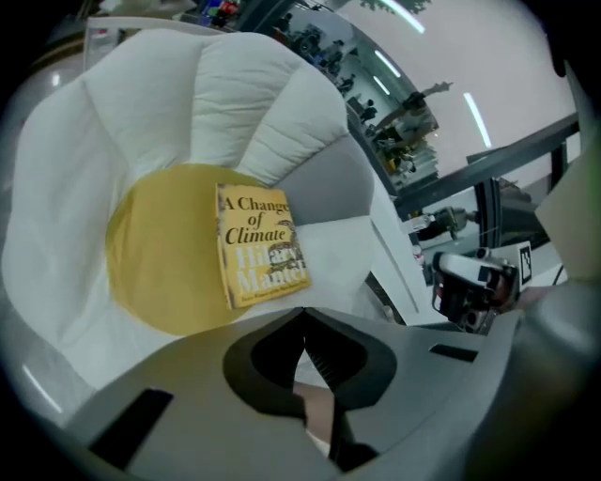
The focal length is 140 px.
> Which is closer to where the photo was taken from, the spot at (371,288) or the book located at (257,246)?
The book located at (257,246)
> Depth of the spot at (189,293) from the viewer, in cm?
Approx. 18.7 centimetres
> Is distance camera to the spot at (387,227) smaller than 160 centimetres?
Yes
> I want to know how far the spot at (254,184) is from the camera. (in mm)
Approx. 346 millimetres
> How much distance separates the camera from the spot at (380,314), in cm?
Approx. 105.8 centimetres
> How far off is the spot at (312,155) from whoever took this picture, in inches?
Approx. 14.0 inches
